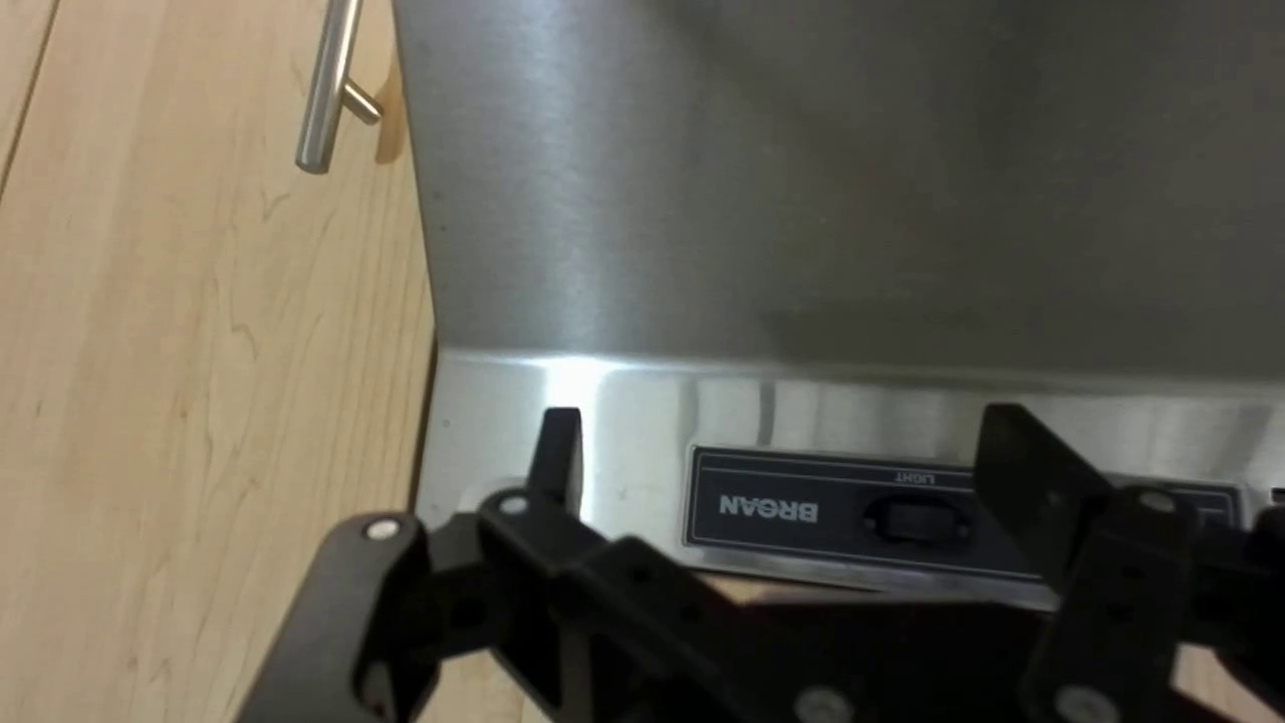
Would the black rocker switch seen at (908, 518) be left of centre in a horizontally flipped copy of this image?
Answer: Yes.
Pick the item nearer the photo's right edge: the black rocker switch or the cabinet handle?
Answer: The black rocker switch.
